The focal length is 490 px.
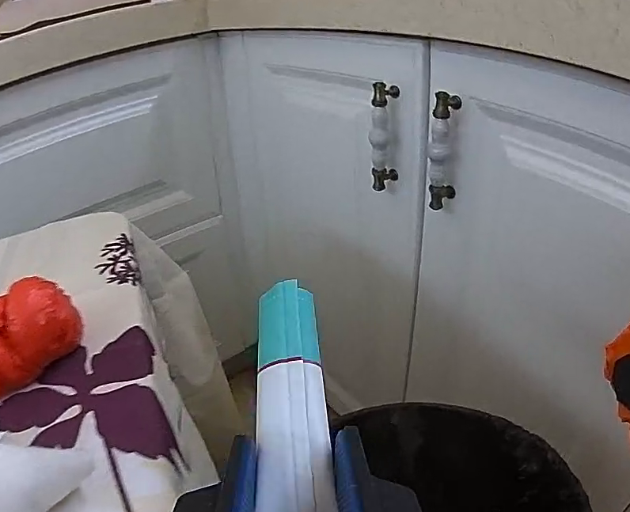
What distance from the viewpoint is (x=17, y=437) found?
0.578 ft

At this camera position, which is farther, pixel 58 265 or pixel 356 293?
pixel 356 293

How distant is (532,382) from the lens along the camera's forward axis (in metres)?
0.457

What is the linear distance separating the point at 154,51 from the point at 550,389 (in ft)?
2.196

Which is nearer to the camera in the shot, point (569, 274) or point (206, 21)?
point (569, 274)

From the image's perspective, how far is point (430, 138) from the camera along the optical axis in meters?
0.470

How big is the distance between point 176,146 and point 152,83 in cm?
11.0

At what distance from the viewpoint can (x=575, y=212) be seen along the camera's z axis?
36.5 cm

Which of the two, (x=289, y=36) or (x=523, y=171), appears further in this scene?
(x=289, y=36)

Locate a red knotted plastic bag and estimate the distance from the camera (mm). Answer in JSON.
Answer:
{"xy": [3, 344], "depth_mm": 194}

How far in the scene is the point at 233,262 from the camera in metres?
0.893

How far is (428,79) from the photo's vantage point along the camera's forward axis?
1.450ft

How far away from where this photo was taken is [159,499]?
0.505ft

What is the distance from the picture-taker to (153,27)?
2.001 feet

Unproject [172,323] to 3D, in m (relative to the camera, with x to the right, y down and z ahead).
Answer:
(-0.139, 0.064, 0.458)

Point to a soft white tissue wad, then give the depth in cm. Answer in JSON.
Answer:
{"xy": [11, 487], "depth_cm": 12.6}

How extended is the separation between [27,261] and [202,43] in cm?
48.8

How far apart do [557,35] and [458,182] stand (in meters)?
0.191

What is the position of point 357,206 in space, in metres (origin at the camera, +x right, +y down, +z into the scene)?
(0.052, -0.062, 0.594)
